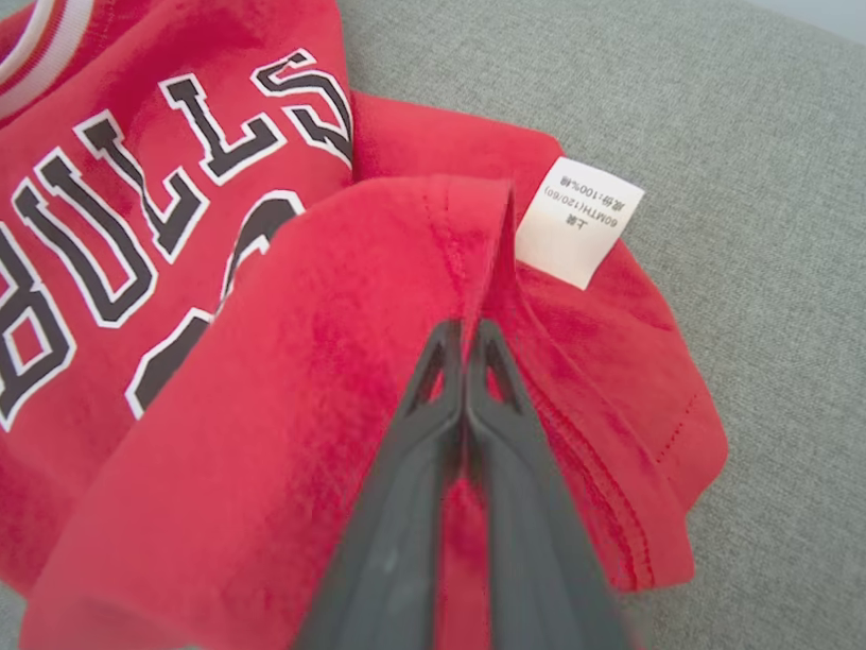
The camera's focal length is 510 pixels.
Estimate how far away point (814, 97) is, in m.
0.201
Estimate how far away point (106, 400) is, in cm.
15.2
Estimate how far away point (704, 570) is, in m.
0.135
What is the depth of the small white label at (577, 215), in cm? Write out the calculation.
Real size ~ 3.1 cm
Endpoints: (546, 272), (602, 171)
Apparent size = sqrt((602 - 546)**2 + (272 - 171)**2) = 115 px
Distance = focal length * real size / apparent size = 510 * 3.1 / 115 = 13.7 cm
